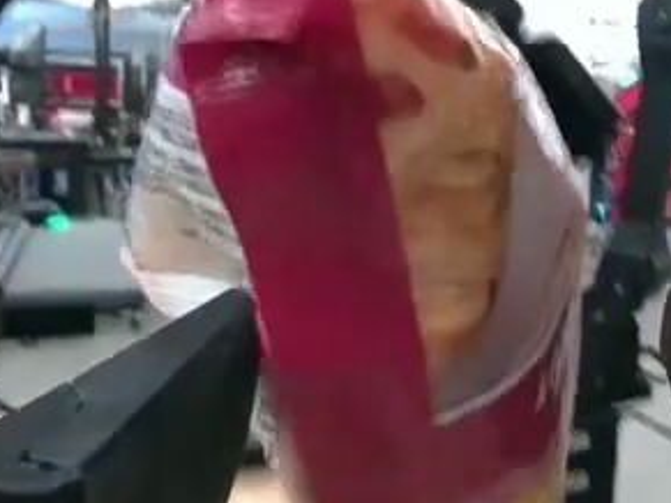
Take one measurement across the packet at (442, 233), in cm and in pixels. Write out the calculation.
True size ~ 4.6 cm
Edge pixels: (252, 294), (582, 189)
Size in the image = sqrt((582 - 252)**2 + (294 - 189)**2) = 346 px
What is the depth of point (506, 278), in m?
0.095
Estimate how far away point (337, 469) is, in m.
0.097
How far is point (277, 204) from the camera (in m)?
0.087
